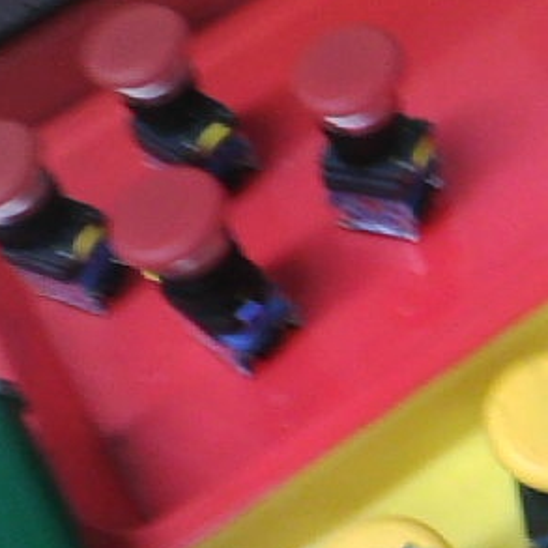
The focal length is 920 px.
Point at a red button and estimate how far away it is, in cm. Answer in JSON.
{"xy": [167, 221], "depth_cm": 28.2}
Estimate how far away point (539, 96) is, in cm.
37.5
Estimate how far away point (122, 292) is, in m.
0.367
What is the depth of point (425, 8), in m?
0.410
